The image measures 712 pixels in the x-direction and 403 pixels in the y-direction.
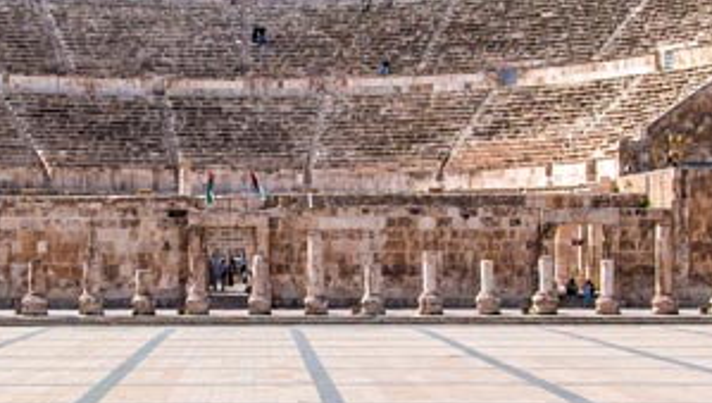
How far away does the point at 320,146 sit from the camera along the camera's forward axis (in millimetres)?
50446

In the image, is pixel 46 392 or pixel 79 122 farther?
pixel 79 122

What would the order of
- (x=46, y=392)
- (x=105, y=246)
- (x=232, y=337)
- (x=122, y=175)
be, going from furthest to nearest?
(x=122, y=175), (x=105, y=246), (x=232, y=337), (x=46, y=392)

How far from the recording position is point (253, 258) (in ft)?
124

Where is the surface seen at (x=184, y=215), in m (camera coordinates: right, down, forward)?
(-4.55, 0.38, 39.50)

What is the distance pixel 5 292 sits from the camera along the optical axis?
1557 inches

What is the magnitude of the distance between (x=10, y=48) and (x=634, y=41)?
75.0 ft

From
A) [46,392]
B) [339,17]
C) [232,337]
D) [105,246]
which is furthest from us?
[339,17]

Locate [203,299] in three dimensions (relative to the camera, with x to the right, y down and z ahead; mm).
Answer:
(-3746, 2391, 36712)

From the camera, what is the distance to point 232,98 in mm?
54096

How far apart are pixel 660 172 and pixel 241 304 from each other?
11647 mm

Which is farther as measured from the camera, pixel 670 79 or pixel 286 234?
pixel 670 79

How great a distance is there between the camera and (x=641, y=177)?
41.0 m

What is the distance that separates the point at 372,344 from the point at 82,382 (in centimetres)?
834

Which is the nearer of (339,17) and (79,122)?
(79,122)

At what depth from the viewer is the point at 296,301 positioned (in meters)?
39.8

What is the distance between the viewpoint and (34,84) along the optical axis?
5291 cm

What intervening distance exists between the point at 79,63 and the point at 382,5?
13.0 meters

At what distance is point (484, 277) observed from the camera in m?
36.7

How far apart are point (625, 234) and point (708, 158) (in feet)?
17.7

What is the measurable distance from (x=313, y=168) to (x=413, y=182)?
11.3 ft

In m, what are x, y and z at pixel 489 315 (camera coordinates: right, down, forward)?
(3.17, 2.72, 36.13)

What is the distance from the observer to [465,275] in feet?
131
